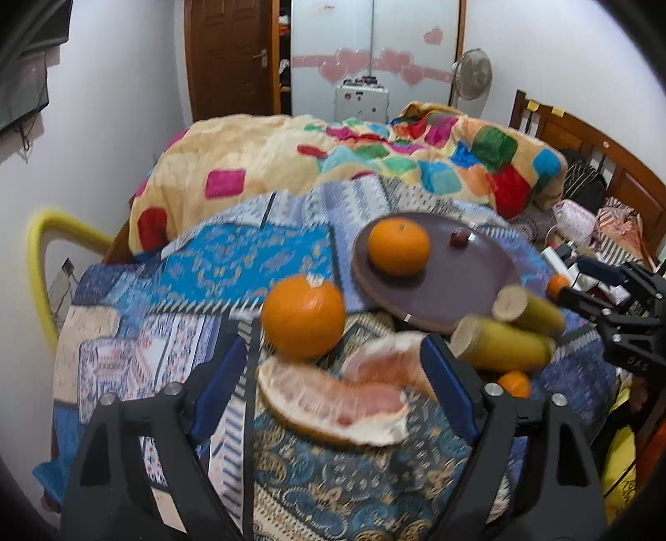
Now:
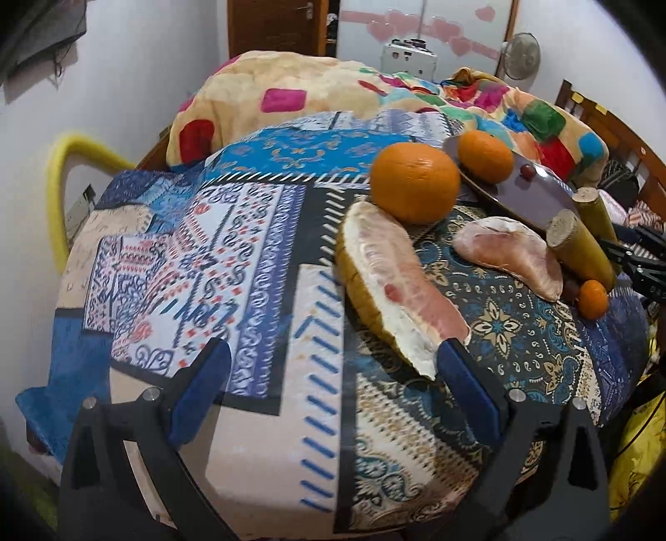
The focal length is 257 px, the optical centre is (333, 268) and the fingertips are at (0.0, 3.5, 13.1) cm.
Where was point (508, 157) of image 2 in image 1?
[421, 247]
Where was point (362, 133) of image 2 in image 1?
[279, 238]
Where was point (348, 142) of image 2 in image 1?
[263, 255]
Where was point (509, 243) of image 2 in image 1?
[400, 364]
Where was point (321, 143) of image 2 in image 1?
[240, 259]
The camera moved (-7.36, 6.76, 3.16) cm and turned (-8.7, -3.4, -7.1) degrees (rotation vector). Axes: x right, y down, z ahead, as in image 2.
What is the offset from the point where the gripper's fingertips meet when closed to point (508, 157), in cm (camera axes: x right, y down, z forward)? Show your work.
Same point in image 1: (421, 247)
Lens distortion: too large to triangulate
Estimated depth ≈ 19.3 cm
Right of the camera ≈ 17.4 cm
Down from the camera ≈ -11.1 cm
Offset = (right, down, depth) - fingertips = (17.4, -11.1, 19.3) - (0.0, 3.5, 13.1) = (17.4, -14.6, 6.2) cm
Between the fingers? no
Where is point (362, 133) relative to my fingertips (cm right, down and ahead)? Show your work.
Same point in image 1: (279, 238)
Lens distortion: too large to triangulate
Estimated depth ≈ 26.5 cm
Right of the camera ≈ 3.3 cm
Down from the camera ≈ -15.6 cm
Offset = (right, down, depth) - fingertips = (3.3, -15.6, 26.5) - (0.0, 3.5, 13.1) = (3.3, -19.1, 13.4) cm
Between the fingers? no
